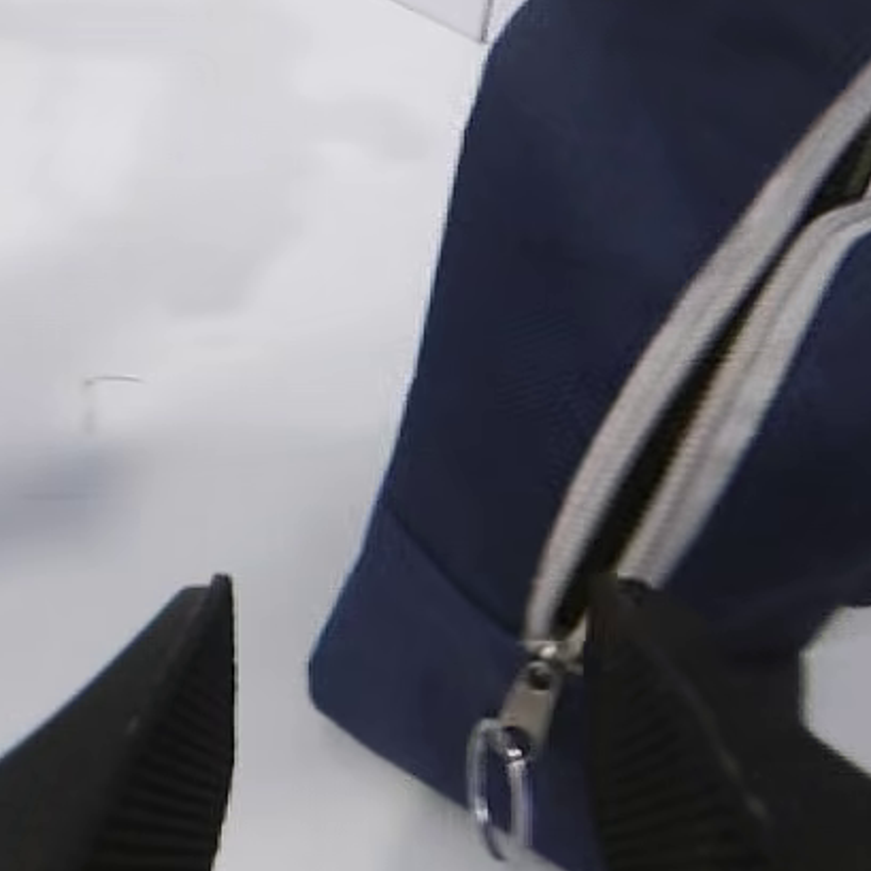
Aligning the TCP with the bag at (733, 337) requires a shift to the right.
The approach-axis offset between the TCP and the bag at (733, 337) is 1.9 in.
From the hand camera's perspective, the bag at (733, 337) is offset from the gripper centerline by 0.8 in up.
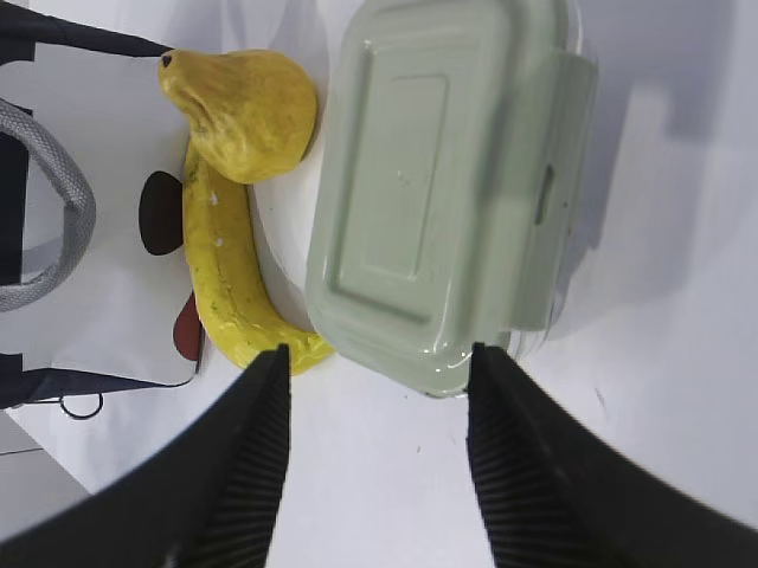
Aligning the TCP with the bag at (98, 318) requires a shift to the left.
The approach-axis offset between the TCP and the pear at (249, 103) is 8.2 in.
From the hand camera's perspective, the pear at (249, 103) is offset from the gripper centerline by 0.9 in up.
